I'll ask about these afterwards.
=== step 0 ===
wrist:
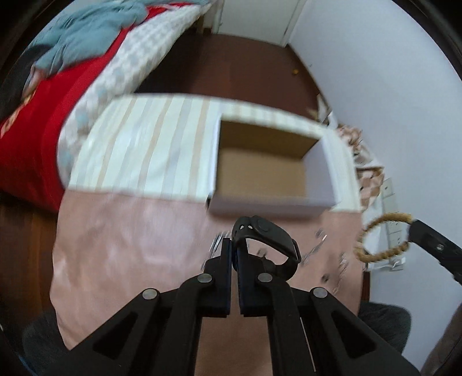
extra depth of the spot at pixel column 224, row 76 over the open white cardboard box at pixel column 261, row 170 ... 75.7 centimeters
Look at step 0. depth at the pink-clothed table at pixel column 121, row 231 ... 21.2 centimeters
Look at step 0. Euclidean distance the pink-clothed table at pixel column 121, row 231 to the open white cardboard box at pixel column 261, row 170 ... 23.8 centimeters
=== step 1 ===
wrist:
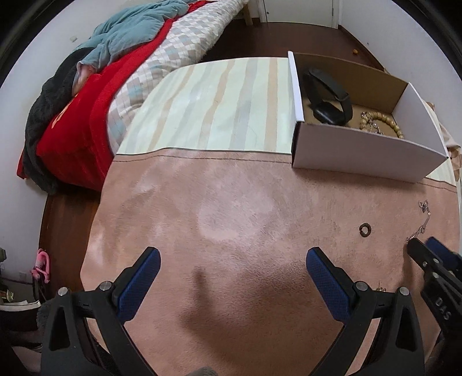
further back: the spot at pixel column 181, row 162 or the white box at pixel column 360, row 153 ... the spot at pixel column 181, row 162
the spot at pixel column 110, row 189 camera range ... 21.3 centimeters
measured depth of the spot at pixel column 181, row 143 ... 21.0 centimeters
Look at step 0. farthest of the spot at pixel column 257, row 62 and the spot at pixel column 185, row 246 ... the spot at pixel column 257, row 62
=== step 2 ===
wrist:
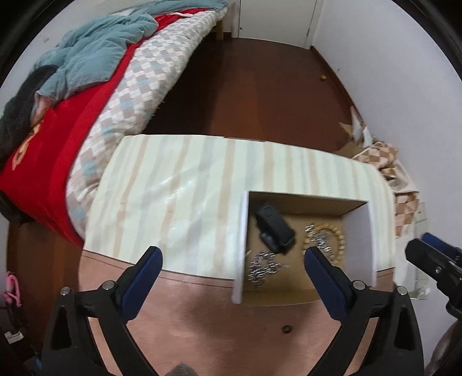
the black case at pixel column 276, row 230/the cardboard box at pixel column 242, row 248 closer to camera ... the cardboard box
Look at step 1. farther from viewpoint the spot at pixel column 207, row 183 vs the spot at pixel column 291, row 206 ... the spot at pixel column 207, row 183
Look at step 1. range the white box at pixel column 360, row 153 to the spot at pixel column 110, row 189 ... 30.3 centimeters
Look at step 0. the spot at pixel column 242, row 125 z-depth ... 24.6 centimeters
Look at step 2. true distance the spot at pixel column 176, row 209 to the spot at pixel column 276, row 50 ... 189.8 centimeters
